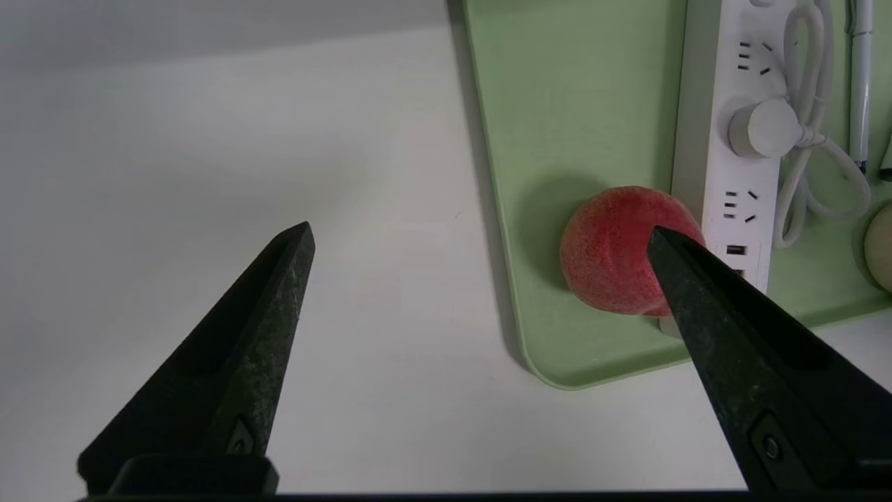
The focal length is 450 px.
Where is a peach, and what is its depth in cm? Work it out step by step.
Pixel: (613, 252)
Edge pixels: (615, 313), (645, 187)
Size in pixels = √((645 - 615)² + (313 - 187)²) = 130 px
True size ≈ 6.5 cm
Depth = focal length × true size / size in pixels = 450 × 6.5 / 130 = 22.5 cm
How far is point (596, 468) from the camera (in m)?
0.288
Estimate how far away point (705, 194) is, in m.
0.253
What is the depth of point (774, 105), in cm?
23.9
